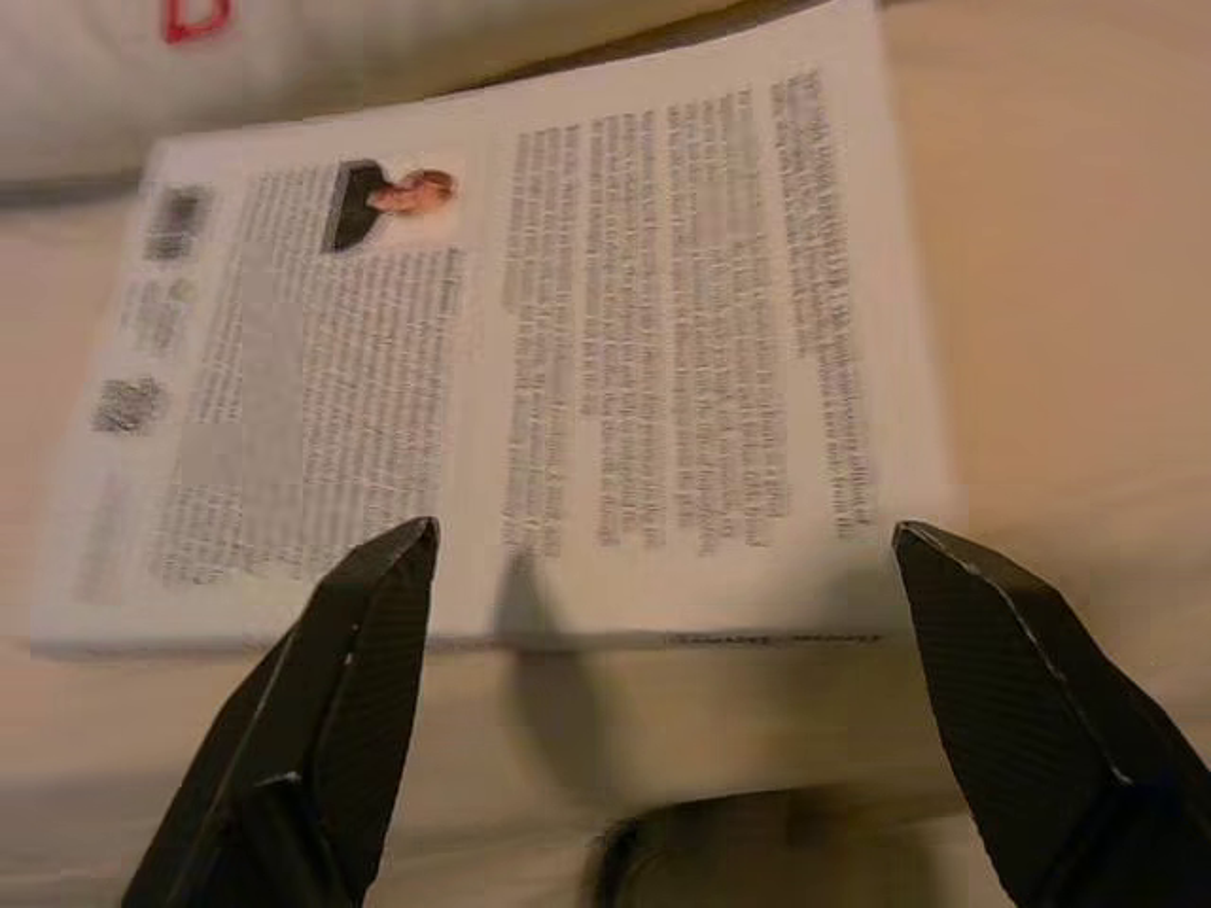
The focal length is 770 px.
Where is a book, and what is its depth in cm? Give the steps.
Location: (595, 316)
Opposite edges: (65, 453), (925, 306)
Span in the image = sqrt((925 - 65)^2 + (453 - 306)^2) = 872 px
Physical span ≈ 19.5 cm
Depth = focal length * physical span / span in the image = 770 * 19.5 / 872 = 17.2 cm
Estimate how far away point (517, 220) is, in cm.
18.0
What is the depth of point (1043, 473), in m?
0.13
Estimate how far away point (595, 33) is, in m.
0.21
